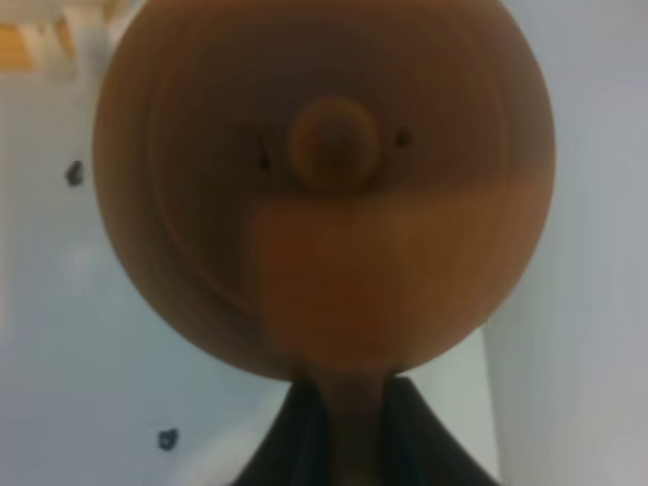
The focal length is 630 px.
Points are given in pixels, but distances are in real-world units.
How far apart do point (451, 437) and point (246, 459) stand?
0.161 meters

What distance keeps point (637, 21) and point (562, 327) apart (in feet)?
0.499

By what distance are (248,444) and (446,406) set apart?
134 millimetres

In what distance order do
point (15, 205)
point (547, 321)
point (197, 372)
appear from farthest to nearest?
point (547, 321), point (197, 372), point (15, 205)

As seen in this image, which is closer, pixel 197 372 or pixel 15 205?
pixel 15 205

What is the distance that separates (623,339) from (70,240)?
0.857ft

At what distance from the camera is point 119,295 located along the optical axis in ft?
0.638

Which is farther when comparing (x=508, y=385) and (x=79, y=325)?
(x=508, y=385)

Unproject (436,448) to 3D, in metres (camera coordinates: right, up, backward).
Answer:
(0.016, -0.029, -0.089)

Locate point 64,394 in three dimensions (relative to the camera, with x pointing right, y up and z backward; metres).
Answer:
(-0.075, -0.044, -0.184)

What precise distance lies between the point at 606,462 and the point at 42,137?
323mm

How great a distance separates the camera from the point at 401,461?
9.1cm

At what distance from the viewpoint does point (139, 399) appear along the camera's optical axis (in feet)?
0.663

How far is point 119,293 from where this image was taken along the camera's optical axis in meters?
0.194

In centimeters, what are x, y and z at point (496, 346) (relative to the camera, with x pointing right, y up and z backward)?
(9.7, -5.8, -35.8)

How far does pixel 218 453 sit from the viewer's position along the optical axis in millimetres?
226

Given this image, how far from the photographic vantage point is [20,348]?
175 mm

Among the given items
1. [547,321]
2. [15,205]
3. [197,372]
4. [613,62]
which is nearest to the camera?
[15,205]

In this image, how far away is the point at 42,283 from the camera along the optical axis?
178 mm

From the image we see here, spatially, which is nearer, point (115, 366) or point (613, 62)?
point (115, 366)

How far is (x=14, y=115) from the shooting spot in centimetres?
16.9

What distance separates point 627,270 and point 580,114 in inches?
3.07

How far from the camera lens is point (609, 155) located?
29.9 centimetres
